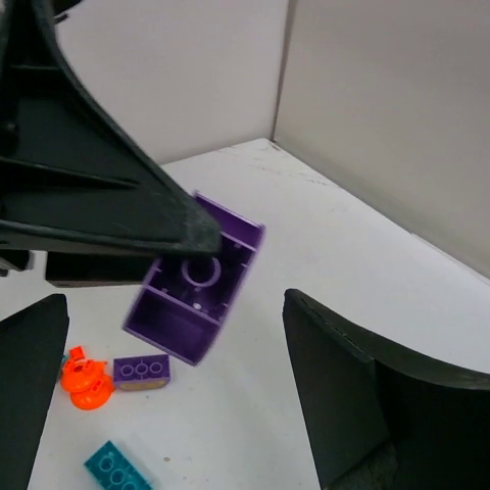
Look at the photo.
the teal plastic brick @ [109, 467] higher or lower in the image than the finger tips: Lower
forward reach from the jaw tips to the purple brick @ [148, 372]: 10.0 cm
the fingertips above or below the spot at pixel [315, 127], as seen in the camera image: Below
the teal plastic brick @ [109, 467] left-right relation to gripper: Left
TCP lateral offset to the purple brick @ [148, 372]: Left 4.0 cm
